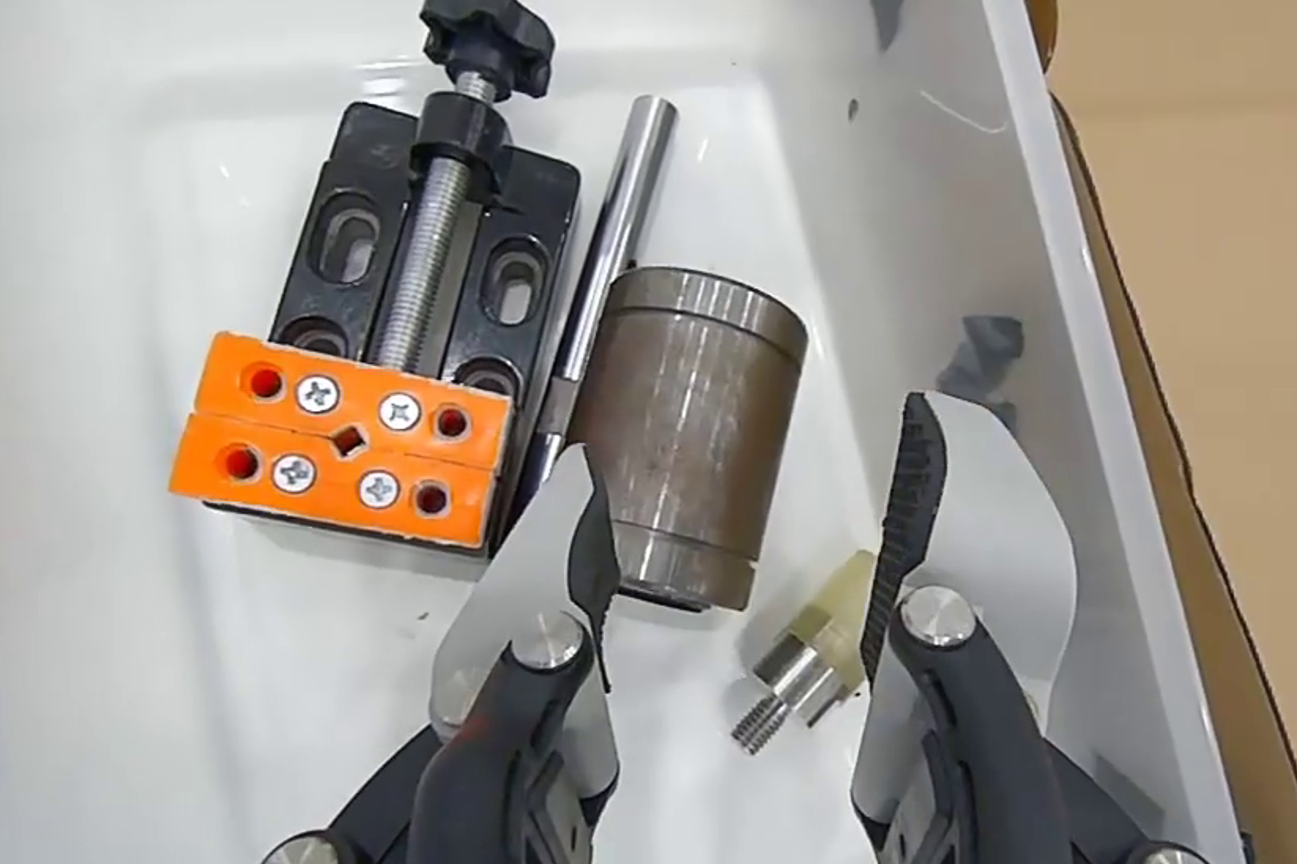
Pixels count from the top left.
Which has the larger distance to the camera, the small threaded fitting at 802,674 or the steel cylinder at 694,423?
The small threaded fitting
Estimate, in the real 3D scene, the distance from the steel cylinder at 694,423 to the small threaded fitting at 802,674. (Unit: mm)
72 millimetres
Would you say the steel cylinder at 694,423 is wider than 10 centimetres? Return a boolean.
False
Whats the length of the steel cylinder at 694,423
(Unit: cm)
7.1 centimetres
